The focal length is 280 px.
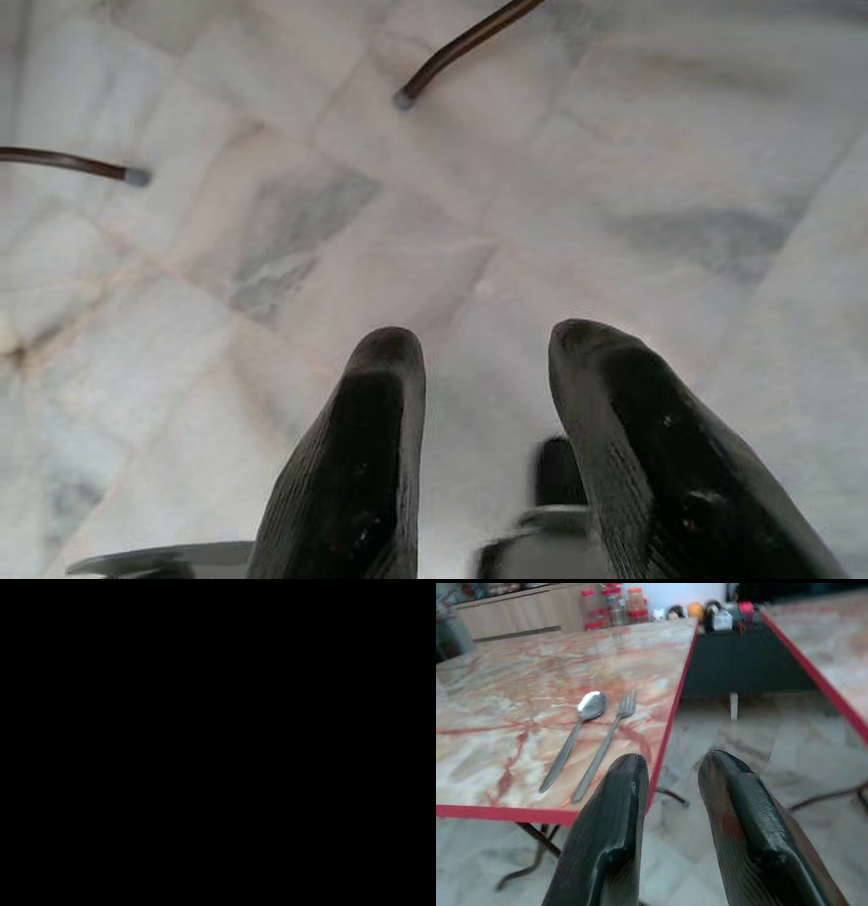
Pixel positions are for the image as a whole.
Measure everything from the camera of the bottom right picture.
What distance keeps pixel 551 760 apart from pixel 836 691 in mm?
344

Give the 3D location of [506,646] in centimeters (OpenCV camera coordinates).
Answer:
(-46.4, -31.3, 85.9)

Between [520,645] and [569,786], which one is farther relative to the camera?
[520,645]

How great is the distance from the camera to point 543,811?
8.75 inches

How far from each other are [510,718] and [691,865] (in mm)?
850

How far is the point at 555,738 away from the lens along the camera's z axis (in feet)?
1.022

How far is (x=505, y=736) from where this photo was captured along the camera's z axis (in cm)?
33.1

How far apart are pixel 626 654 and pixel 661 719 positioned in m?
0.345

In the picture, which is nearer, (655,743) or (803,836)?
(803,836)

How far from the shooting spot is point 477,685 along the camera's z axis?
538 mm

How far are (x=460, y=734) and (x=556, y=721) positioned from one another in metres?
0.130

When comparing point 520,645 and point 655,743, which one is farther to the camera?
point 520,645

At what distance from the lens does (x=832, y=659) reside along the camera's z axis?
0.435 m

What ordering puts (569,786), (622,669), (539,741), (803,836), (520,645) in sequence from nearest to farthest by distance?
(803,836)
(569,786)
(539,741)
(622,669)
(520,645)

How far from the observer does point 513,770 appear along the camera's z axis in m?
0.267

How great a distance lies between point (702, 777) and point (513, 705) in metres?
0.394

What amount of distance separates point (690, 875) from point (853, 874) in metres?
0.535

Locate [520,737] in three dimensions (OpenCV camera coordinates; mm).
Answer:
(-157, -9, 323)

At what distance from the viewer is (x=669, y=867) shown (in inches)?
39.34

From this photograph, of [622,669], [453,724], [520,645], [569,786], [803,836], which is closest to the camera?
[803,836]

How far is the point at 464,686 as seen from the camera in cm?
54.8

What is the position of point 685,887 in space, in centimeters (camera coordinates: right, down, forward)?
(10.6, 47.5, 92.2)

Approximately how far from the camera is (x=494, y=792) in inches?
9.67
